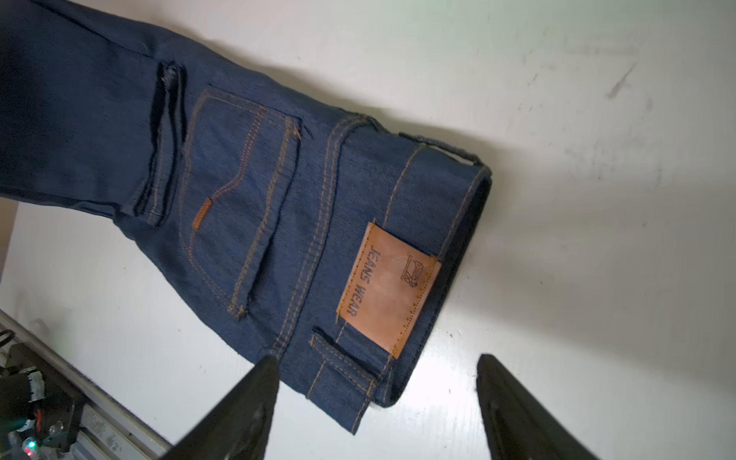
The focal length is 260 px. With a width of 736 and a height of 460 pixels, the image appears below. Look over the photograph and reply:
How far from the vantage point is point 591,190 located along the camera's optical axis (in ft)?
0.50

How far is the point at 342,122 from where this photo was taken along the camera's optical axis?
6.74 inches

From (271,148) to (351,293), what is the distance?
119 mm

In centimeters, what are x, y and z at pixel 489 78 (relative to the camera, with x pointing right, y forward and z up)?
(7.8, 17.9, 9.4)

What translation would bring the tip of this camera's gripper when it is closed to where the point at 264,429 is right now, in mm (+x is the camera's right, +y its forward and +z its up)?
(-37, -7, -15)

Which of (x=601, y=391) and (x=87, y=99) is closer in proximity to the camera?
(x=601, y=391)

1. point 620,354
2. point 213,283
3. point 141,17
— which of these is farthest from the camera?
point 141,17

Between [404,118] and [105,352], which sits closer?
[404,118]

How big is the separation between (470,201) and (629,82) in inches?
4.50

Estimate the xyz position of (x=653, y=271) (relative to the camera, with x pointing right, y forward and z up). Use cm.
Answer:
(14.9, 13.8, -2.4)

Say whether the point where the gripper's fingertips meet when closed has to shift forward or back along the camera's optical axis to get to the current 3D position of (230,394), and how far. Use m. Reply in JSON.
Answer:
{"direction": "back", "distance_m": 0.018}

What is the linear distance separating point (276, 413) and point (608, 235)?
0.26 metres

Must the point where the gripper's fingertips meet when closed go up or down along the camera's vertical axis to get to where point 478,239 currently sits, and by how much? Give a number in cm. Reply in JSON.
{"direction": "up", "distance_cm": 4.0}

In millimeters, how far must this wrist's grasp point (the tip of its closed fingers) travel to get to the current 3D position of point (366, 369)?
97

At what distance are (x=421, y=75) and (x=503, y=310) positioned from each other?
166 millimetres

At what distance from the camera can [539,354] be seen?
0.15 m

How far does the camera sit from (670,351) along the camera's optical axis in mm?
133

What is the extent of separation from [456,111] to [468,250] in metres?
0.09

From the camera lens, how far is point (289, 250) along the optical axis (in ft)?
0.66

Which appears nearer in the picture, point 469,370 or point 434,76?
point 469,370

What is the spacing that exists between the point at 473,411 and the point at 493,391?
0.11 metres

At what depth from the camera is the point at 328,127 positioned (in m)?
0.17

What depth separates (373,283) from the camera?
176 mm

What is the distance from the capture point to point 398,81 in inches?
7.98

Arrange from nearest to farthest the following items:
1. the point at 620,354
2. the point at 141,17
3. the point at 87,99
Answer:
1. the point at 620,354
2. the point at 87,99
3. the point at 141,17

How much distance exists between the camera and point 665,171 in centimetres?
14.1

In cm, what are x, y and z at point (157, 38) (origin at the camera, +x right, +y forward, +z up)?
(-23.0, 27.0, 18.2)
